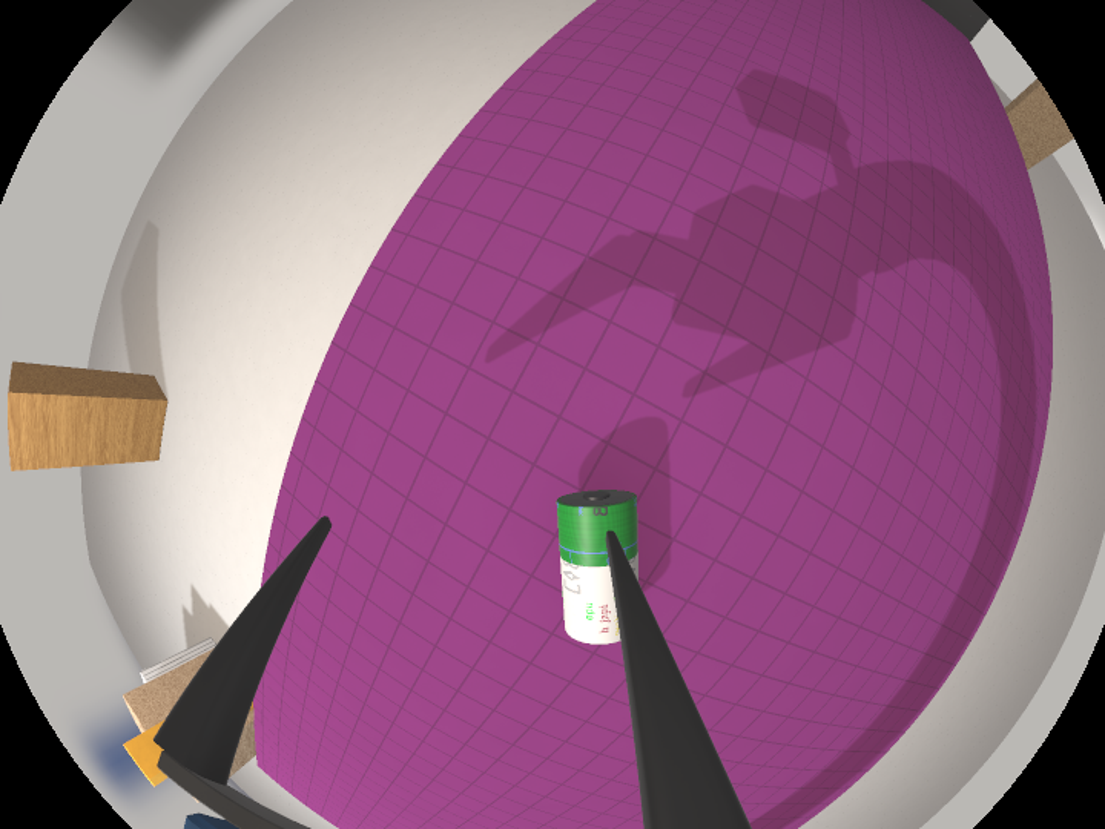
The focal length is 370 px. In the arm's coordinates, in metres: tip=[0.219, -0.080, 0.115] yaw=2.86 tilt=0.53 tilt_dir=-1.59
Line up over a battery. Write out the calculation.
Battery: at (591, 559)
Going straight down, the gripper lands at: (502, 498)
Error right in the picture ≈ 0.043 m
Error up in the picture ≈ -0.016 m
Picture right, in the arm's axes = (cos(yaw), sin(yaw)) = (cos(2.86), sin(2.86)) = (-0.961, 0.278)
Picture up, in the arm's axes = (-sin(yaw), cos(yaw)) = (-0.278, -0.961)
Move = error right * picture right + error up * picture up = 0.043 * (-0.961, 0.278) + (-0.016) * (-0.278, -0.961) = (-0.037, 0.027) m
Goal = tip + move = (0.219, -0.080) + (-0.037, 0.027) = (0.182, -0.053) m
Distance to move = sqrt((-0.037)^2 + 0.027^2) = 0.046 m
Lined up to begin with (within 0.02 m)? 0.046 >= 0.02, so no
